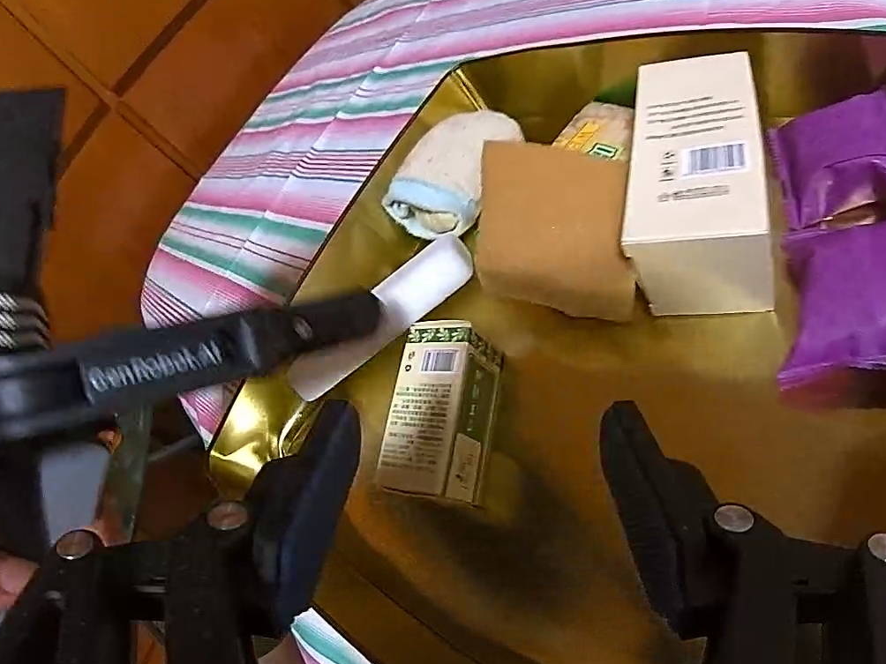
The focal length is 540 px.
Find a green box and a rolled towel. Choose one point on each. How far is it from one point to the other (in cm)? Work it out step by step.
Green box: pixel (437, 414), depth ≈ 19.7 cm
Rolled towel: pixel (441, 181), depth ≈ 26.9 cm
Difference in the image plane ≈ 9.8 cm
Depth difference = 26.9 − 19.7 = 7.2 cm
Total distance = √(difference in the image plane² + depth difference²) = √(9.8² + 7.2²) = 12.2 cm
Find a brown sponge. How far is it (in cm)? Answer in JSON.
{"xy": [551, 234], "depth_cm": 19.8}
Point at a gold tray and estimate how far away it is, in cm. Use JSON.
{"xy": [569, 551], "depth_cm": 17.6}
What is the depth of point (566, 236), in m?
0.196
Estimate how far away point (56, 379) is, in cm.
9.2
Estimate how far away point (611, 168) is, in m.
0.200
